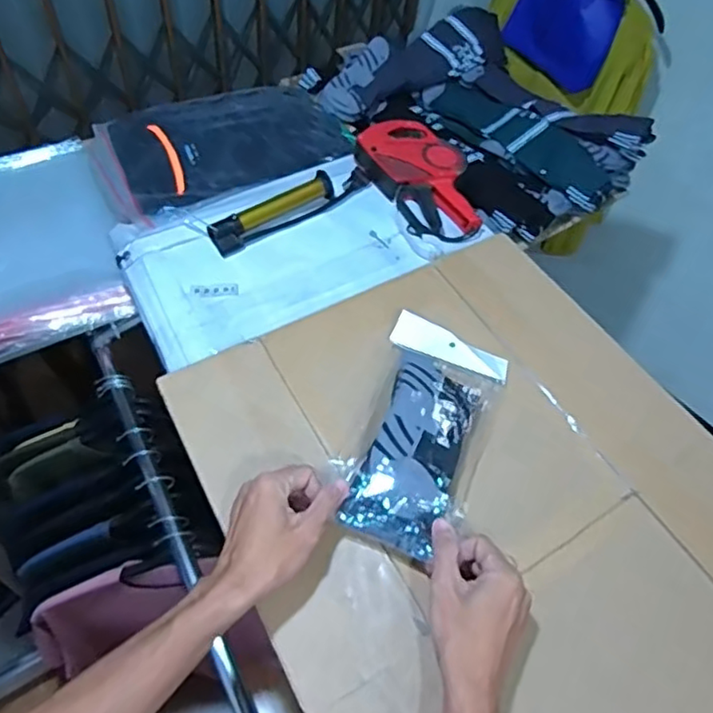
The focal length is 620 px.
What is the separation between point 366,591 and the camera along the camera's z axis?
1.967ft

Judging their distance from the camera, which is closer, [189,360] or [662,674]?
[662,674]

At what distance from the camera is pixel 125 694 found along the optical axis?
0.462 meters

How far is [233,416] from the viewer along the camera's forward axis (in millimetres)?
669

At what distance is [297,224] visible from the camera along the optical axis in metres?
0.853

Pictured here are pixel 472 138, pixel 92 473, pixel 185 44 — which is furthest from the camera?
pixel 185 44

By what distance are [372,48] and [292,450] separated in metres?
0.799

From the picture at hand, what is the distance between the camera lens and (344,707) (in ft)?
1.797

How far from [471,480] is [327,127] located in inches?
25.95

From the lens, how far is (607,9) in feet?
4.076

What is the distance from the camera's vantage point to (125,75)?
1792 mm

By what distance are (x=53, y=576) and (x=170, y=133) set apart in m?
0.666

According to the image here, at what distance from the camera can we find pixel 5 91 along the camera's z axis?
1622 mm

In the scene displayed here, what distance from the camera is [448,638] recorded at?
0.521 metres

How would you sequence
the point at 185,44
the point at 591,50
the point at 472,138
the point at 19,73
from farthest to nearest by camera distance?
the point at 185,44, the point at 19,73, the point at 591,50, the point at 472,138

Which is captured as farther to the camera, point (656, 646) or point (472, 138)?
point (472, 138)

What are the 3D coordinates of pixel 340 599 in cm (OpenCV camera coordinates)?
(-1.6, 21.5, 59.0)

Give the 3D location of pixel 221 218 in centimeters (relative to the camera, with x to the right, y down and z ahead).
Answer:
(-18.5, -19.1, 81.5)

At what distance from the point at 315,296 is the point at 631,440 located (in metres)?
0.406

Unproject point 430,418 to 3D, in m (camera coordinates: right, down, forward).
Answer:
(0.074, 0.059, 0.650)

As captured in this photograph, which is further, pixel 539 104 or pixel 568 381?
pixel 539 104

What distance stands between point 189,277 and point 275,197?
6.69 inches

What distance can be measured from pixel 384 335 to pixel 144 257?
33.0 cm
